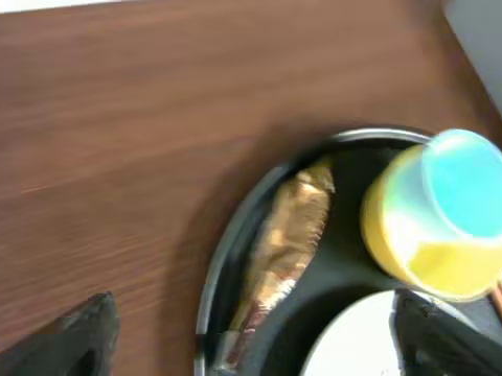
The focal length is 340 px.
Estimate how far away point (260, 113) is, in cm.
30.6
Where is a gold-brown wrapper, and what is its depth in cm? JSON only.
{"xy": [283, 254], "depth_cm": 24.4}
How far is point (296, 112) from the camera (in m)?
0.32
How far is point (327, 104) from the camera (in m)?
0.33
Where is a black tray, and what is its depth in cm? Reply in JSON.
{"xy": [344, 277], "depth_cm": 27.8}
